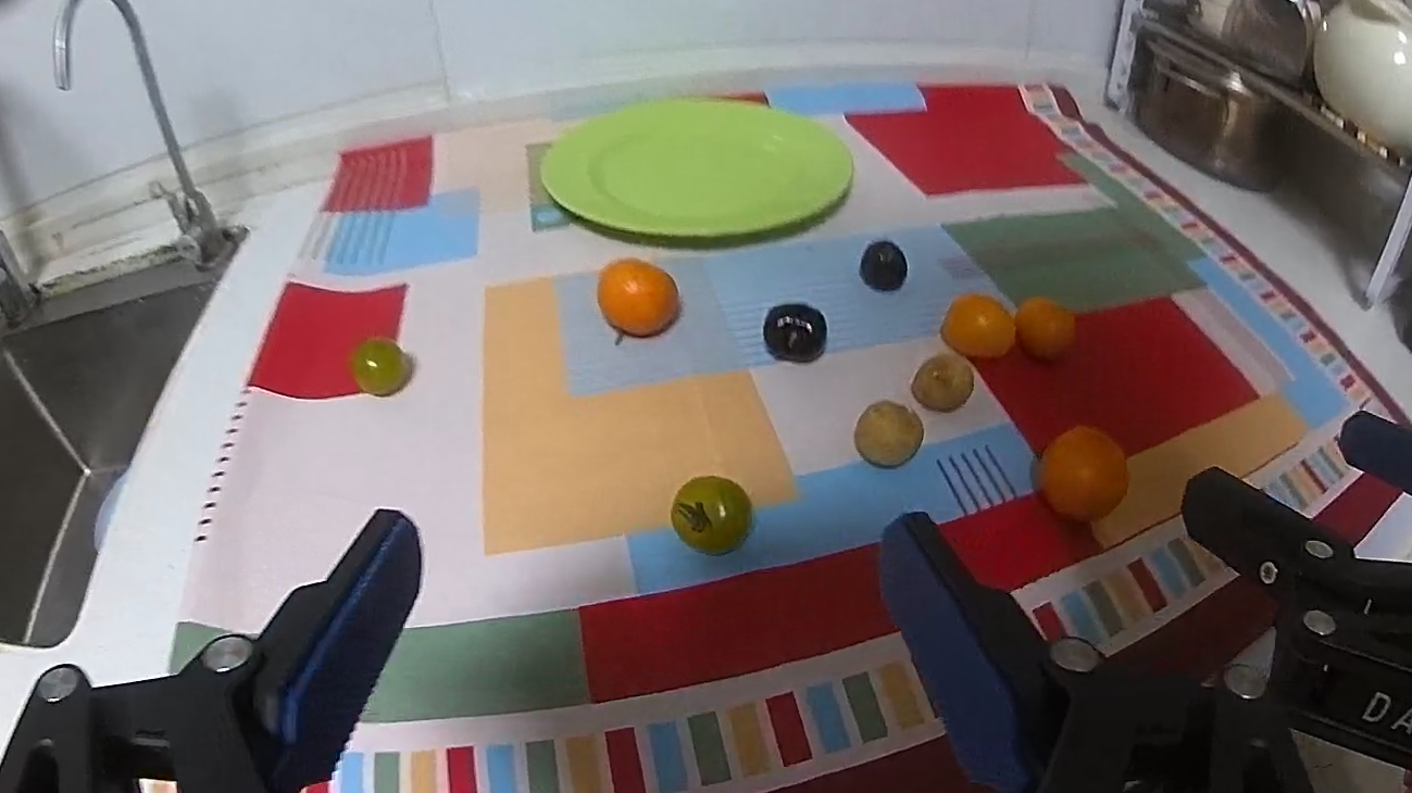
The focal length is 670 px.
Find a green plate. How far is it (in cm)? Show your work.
Pixel: (690, 168)
Endpoints: (541, 168), (851, 168)
Span in the image = 851 - 541 = 310 px
Actual span ≈ 21.6 cm
Depth = focal length × actual span / span in the image = 670 × 21.6 / 310 = 46.7 cm
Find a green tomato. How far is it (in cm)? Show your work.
Pixel: (709, 512)
Endpoints: (673, 501), (750, 527)
Span in the image = √((750 - 673)² + (527 - 501)²) = 81 px
Actual span ≈ 2.9 cm
Depth = focal length × actual span / span in the image = 670 × 2.9 / 81 = 24.0 cm
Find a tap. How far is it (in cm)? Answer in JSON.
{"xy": [208, 242], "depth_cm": 45.8}
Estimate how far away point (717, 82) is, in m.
0.55
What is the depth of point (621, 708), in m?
0.19
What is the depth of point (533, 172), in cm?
49.1
